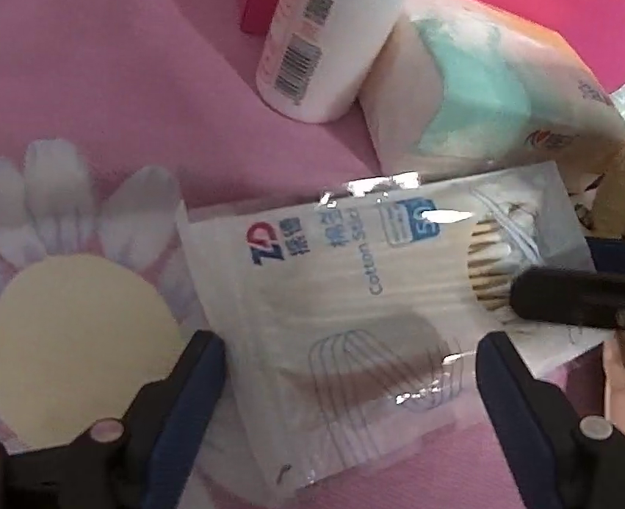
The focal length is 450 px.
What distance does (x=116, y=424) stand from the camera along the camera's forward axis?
79 millimetres

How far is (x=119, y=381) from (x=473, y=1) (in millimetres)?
206

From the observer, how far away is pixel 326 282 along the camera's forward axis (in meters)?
0.129

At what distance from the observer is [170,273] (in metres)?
0.132

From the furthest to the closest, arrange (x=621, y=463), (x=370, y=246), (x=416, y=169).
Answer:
(x=416, y=169) > (x=370, y=246) > (x=621, y=463)

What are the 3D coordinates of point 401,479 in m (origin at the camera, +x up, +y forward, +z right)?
(-0.069, 0.124, 0.026)

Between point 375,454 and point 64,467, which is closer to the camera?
point 64,467

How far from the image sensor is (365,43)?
0.148 meters

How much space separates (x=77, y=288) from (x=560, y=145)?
0.620ft

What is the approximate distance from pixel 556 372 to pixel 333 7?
0.160 meters

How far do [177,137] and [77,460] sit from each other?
0.378ft

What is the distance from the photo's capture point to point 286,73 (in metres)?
0.161

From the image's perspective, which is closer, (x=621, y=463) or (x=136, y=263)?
(x=621, y=463)

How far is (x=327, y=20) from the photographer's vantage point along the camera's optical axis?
0.138 meters

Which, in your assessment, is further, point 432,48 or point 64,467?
point 432,48

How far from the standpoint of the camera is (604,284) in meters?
0.113

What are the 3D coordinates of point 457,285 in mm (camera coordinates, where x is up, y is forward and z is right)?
(-10, 136, 45)

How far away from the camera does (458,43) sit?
5.63 inches

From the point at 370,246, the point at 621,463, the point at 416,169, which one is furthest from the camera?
the point at 416,169

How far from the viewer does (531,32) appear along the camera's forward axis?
0.592 feet

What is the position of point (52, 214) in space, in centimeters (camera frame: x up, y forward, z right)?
(1.1, 12.2, -8.0)

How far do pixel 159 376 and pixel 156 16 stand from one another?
16.1 centimetres

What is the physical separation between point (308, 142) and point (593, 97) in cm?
13.3
